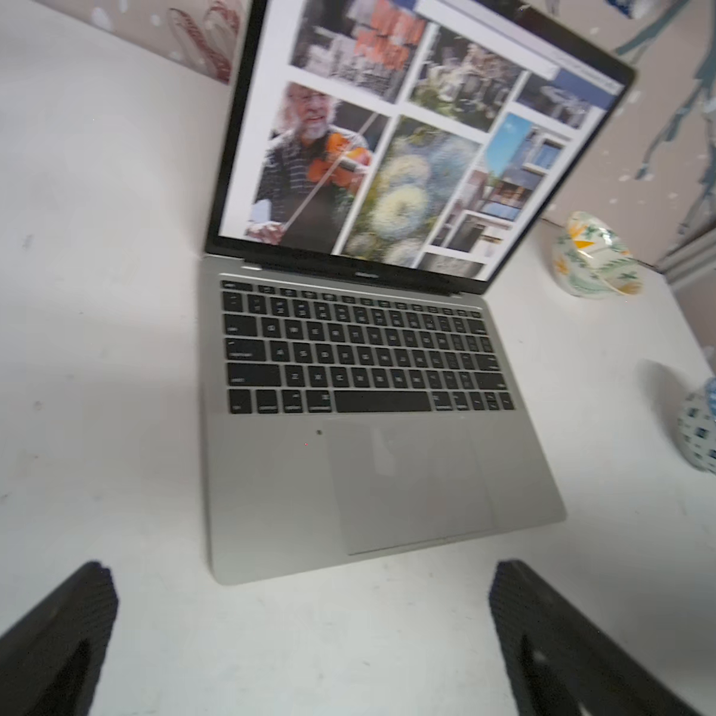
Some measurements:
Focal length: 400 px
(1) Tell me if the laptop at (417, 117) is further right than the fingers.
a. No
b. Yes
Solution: b
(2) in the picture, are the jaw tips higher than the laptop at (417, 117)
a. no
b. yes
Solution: a
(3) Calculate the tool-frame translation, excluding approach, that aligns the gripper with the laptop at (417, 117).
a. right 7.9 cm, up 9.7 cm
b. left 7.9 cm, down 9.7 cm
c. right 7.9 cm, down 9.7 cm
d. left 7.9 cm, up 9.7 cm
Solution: a
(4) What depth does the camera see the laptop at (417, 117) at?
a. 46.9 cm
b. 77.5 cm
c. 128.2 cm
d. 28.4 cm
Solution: d
